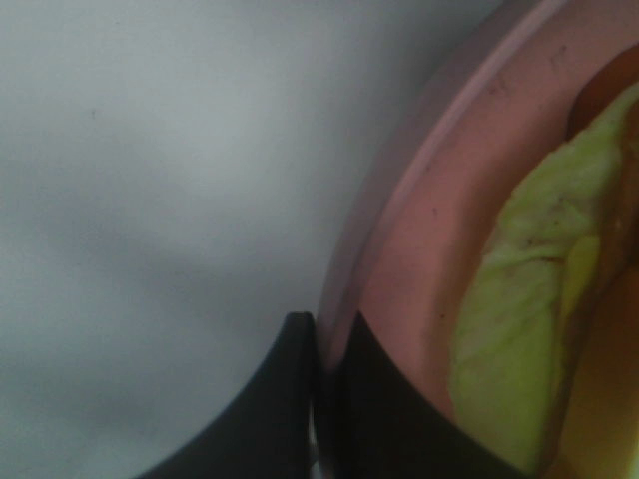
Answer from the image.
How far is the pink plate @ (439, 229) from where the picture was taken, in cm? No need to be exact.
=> 12cm
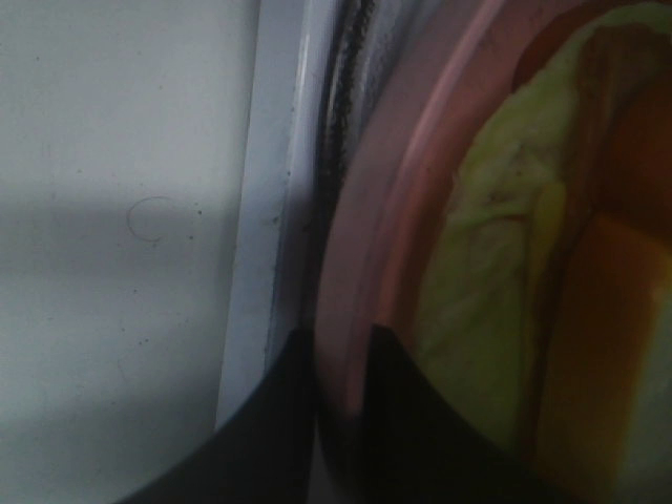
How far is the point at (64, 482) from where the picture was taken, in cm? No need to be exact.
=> 16cm
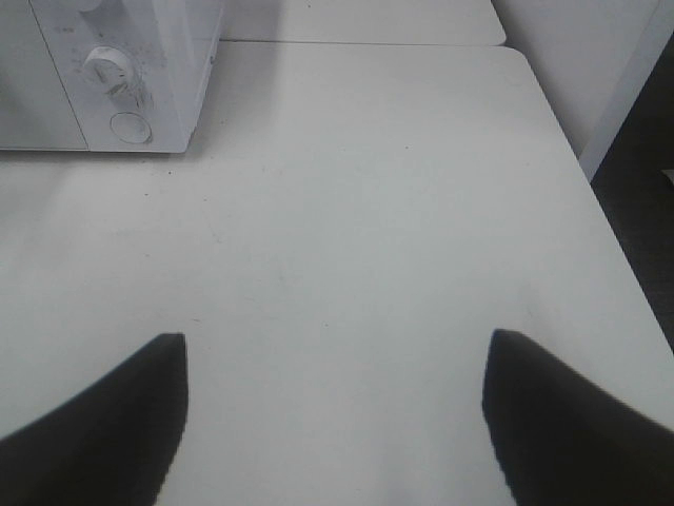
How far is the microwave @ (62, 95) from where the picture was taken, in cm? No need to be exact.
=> 46cm
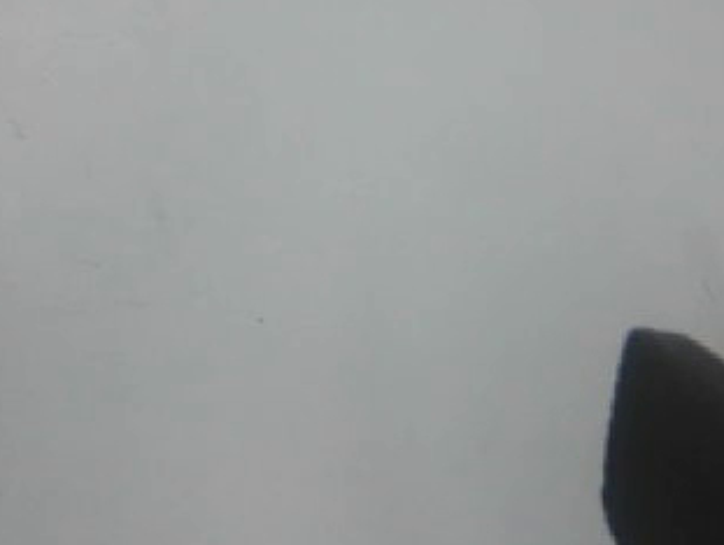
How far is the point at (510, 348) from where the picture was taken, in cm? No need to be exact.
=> 41cm
